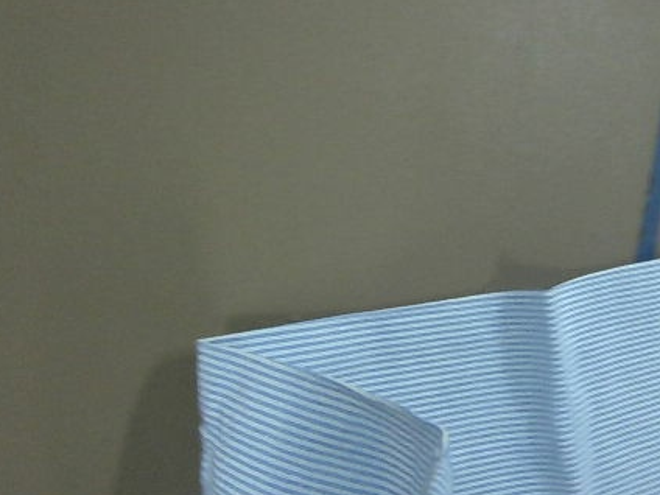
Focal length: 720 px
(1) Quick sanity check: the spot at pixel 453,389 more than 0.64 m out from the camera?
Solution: no
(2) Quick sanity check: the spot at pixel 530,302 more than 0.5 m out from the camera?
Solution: no
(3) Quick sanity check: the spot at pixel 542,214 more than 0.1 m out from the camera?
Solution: yes
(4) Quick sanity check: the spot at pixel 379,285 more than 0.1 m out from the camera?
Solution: yes
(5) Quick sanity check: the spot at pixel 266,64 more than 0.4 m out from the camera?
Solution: no
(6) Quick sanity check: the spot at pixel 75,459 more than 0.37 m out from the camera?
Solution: no
